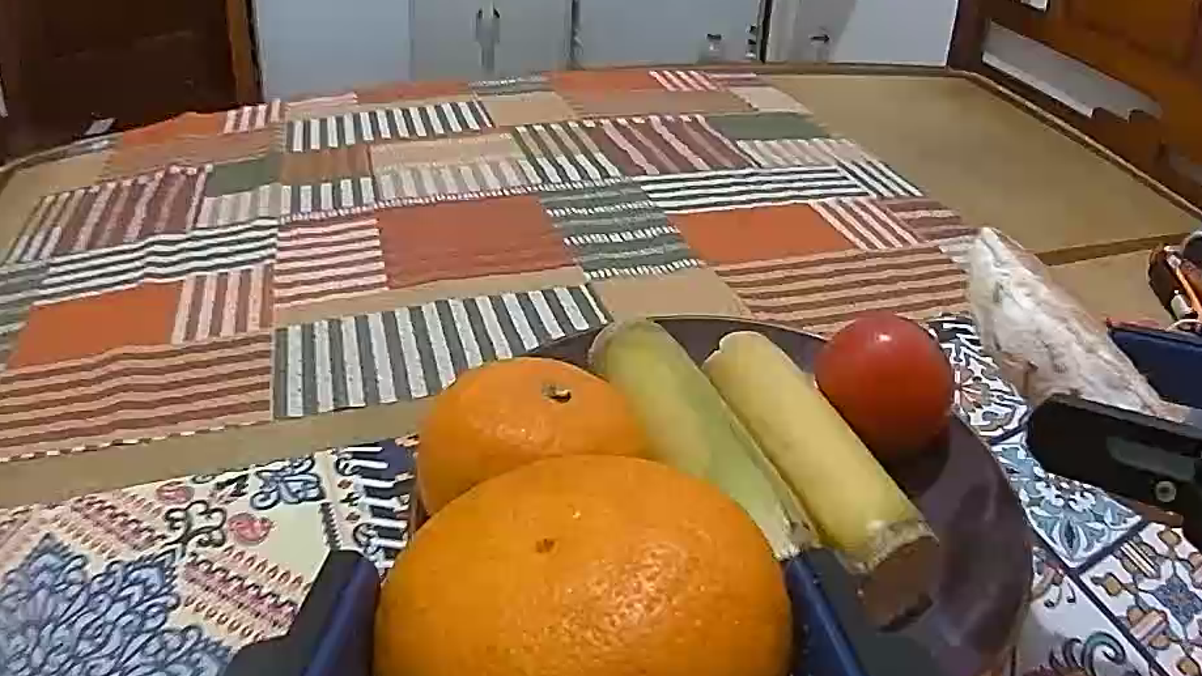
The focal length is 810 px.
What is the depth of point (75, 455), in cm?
53.1
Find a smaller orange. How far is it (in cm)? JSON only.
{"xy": [526, 424], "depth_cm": 21.0}
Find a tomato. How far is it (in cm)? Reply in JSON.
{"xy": [884, 378], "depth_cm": 25.2}
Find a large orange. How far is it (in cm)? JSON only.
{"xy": [580, 647], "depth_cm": 9.3}
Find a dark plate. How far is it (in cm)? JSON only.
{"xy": [982, 548], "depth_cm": 22.9}
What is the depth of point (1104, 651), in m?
0.215
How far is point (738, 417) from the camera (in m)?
0.247
